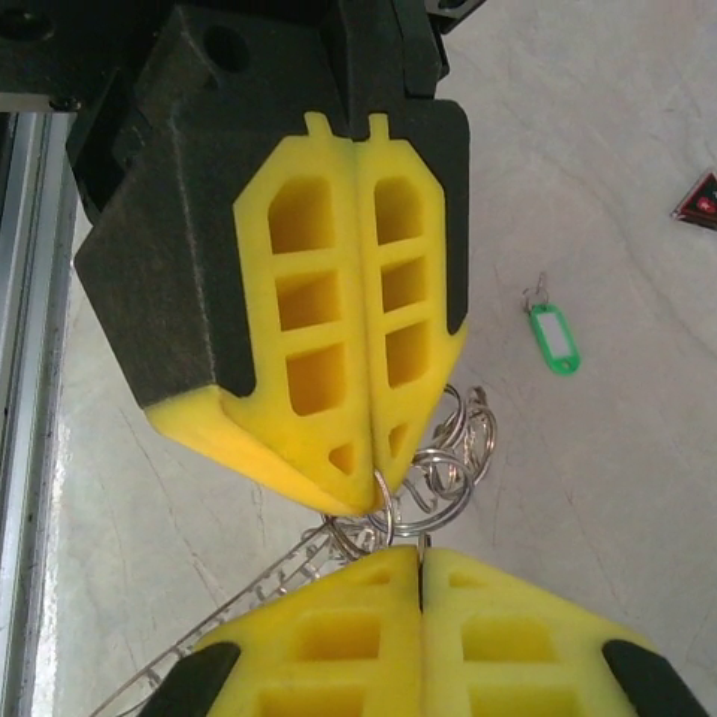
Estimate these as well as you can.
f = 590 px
Were the wrist camera rolled upside down about its lens axis, would the mint-green key at (554,335) show up to the left or right of the dark red triangle at (714,205)?
[1] right
[2] left
Answer: [1] right
Which side of the mint-green key at (554,335), right or left in the camera view, faces away from the dark red triangle at (714,205)?
[1] left
[2] right
Answer: [1] left
Viewing this photo on a small screen that starts at the top and scrolls down, which of the mint-green key at (554,335) or the dark red triangle at (714,205) comes into view last?
[1] the mint-green key
[2] the dark red triangle
Answer: [1] the mint-green key
